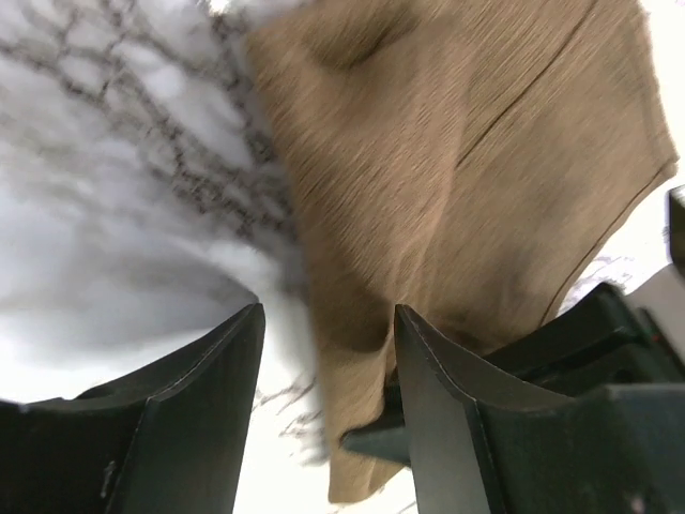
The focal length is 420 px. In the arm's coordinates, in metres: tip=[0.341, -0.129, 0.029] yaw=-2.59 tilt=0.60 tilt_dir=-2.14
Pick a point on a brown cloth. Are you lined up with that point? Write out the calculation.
Brown cloth: at (410, 139)
Spot straight below the gripper: (327, 314)
Error right in the image ≈ 0.027 m
Error up in the image ≈ 0.060 m
Image right, in the arm's axes = (cos(yaw), sin(yaw)) = (cos(-2.59), sin(-2.59)) = (-0.852, -0.524)
Image up, in the arm's axes = (-sin(yaw), cos(yaw)) = (0.524, -0.852)
Move = error right × image right + error up × image up = 0.027 × (-0.852, -0.524) + 0.060 × (0.524, -0.852) = (0.008, -0.065) m
Goal = tip + move = (0.341, -0.129) + (0.008, -0.065) = (0.349, -0.194) m
Length of the move = √(0.008² + (-0.065)²) = 0.065 m
Lined up (within 0.02 m)? 0.065 ≥ 0.02, so no
